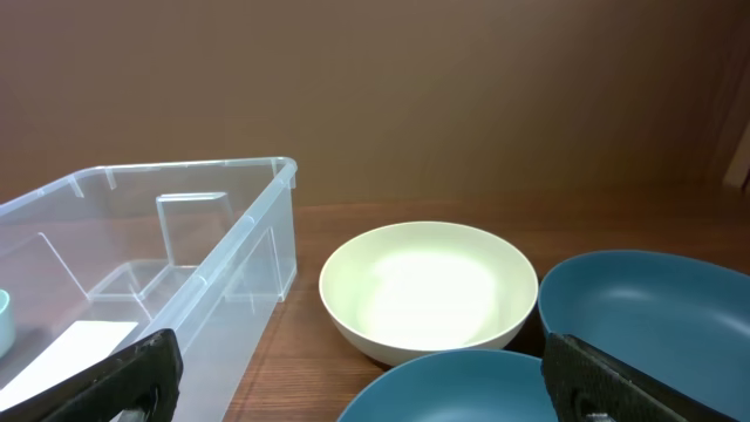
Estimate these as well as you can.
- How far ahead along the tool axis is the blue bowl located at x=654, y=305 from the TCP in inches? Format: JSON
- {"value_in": 8.5}
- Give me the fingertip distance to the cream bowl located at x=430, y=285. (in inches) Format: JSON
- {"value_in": 13.2}
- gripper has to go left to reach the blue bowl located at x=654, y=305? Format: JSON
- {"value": false}
